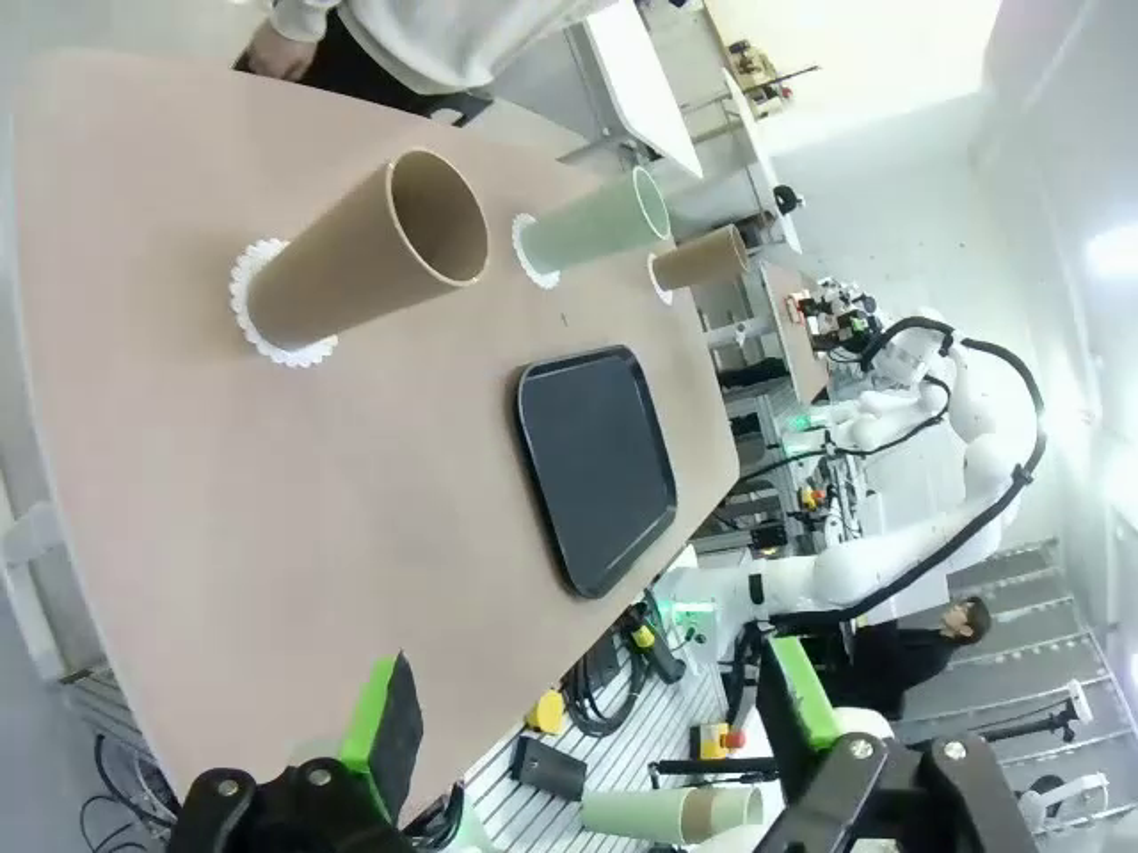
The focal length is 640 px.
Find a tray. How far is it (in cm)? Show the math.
Location: (587, 413)
Opposite edges: (567, 358), (630, 567)
Apparent size = sqrt((630 - 567)^2 + (567 - 358)^2) = 218 px
True size: about 26.4 cm
Distance from the camera = focal length * true size / apparent size = 640 * 26.4 / 218 = 77.5 cm
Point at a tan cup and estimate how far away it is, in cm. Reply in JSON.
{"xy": [404, 240], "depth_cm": 31.5}
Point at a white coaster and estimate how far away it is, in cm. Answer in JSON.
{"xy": [258, 253], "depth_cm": 41.5}
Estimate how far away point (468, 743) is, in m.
0.484
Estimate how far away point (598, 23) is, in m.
1.304
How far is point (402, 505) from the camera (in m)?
0.491
